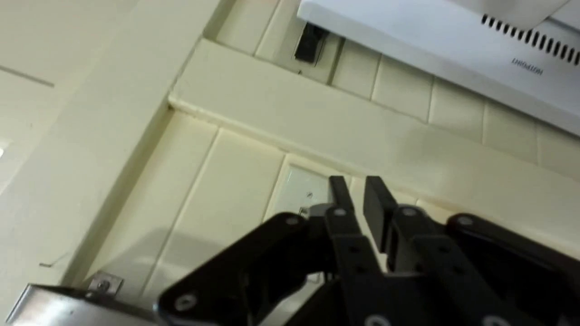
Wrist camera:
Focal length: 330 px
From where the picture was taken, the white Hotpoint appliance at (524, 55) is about 42.7 centimetres away.
